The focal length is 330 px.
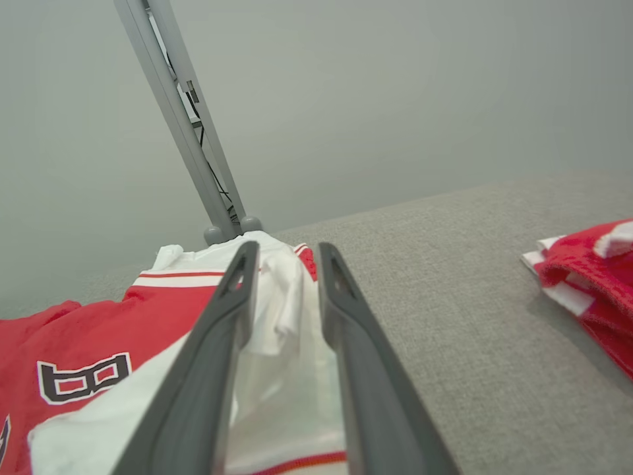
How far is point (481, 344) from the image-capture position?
176 millimetres

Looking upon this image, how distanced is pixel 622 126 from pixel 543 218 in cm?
56.0

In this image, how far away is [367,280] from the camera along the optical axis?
236 millimetres

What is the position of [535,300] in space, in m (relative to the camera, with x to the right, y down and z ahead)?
(0.125, 0.036, 0.194)

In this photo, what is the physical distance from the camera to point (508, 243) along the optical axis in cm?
24.2

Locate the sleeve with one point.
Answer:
[280,309]

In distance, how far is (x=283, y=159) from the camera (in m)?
0.59

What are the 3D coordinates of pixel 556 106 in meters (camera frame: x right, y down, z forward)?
(0.421, -0.230, 0.585)

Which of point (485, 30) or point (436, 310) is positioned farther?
point (485, 30)

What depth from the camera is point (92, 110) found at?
0.51 meters

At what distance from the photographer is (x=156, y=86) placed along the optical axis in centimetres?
50.0

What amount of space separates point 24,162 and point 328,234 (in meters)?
0.59

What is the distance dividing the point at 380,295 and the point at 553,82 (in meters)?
0.58

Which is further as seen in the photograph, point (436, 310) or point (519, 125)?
point (519, 125)

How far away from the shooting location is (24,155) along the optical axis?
1.702 ft

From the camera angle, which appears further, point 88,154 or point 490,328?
point 88,154

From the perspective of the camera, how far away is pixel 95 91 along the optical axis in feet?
1.61

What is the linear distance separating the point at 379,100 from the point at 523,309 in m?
0.46
